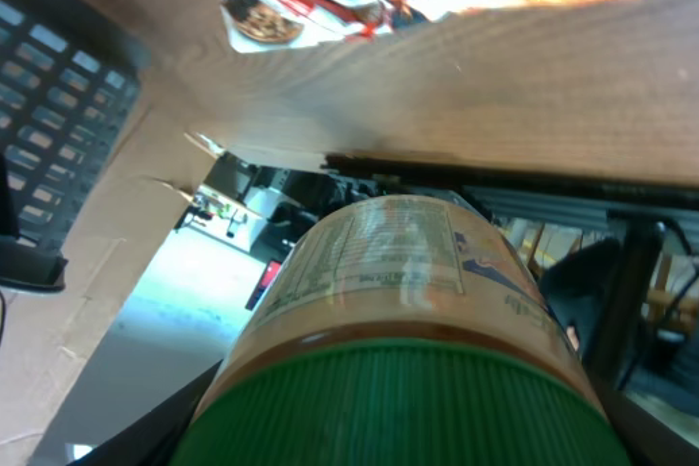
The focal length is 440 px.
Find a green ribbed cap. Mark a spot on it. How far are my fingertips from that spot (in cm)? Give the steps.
Where the fingertips would meet: at (405, 382), depth ≈ 9.5 cm
Green ribbed cap: at (378, 403), depth ≈ 5.6 cm
Forward = object depth − fingertip depth = 5.6 − 9.5 = -3.9 cm
Right of the fingertips ≈ -0.3 cm
Down from the fingertips ≈ -1.2 cm
Total distance = √(forward² + right² + down²) = √((-3.9)² + (-0.3)² + (-1.2)²) = 4.1 cm
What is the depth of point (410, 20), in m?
0.21
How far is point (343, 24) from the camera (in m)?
0.20
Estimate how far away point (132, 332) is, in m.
3.87
